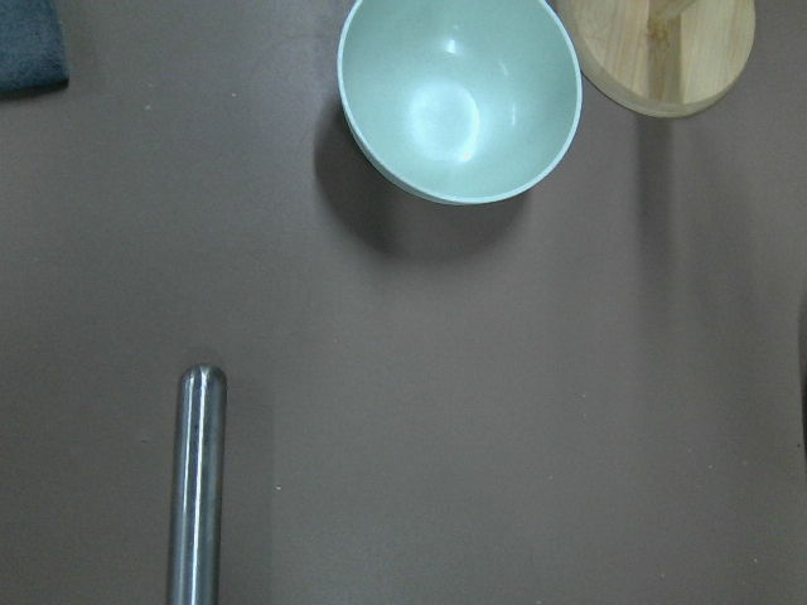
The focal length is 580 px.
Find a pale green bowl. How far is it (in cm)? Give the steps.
Position in the image: (460, 91)
Edge pixels: (342, 102), (580, 102)
Span in the image = 580 - 342 = 238 px
Real span ≈ 13.0 cm
Distance = focal length * real span / span in the image = 580 * 13.0 / 238 = 31.7 cm
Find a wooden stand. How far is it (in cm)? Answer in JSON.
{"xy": [665, 57], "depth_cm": 38.7}
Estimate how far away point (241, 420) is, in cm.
31.8
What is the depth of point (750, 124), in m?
0.409
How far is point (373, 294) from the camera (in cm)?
34.0
